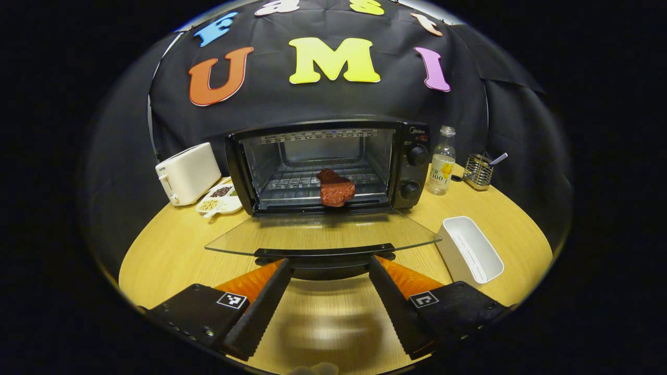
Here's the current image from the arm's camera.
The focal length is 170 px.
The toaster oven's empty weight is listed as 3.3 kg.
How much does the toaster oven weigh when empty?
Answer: 3.3 kg
Distance of the black electric oven located at 411,156 from the lens, in centimetres? Roughly is fine. Answer in a sentence.
Answer: It's about 22 cm away.
Kindly provide the distance between the black electric oven located at 411,156 and the drink bottle located at 442,161. (in centimetres) Roughly is fine. Tell me briefly.
Answer: Roughly 15 cm.
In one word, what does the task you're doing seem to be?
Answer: Cooking
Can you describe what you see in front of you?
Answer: A toaster oven with its door open and a reddish-brown item on its rack stands on a wooden table, with a white toaster, a clear bottle and a white container around it, and colorful letters on a black cloth behind.
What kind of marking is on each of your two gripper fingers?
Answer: A black-and-white square marker
